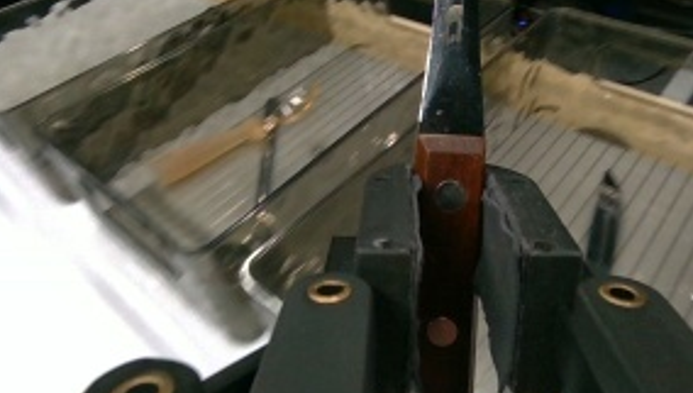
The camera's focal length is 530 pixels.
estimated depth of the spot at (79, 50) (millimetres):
475
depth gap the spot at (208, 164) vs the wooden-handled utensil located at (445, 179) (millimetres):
285
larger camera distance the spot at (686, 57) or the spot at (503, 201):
spot at (686, 57)
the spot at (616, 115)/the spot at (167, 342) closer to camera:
spot at (167, 342)
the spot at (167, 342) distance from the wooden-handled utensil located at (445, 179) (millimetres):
235
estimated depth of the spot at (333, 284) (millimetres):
71
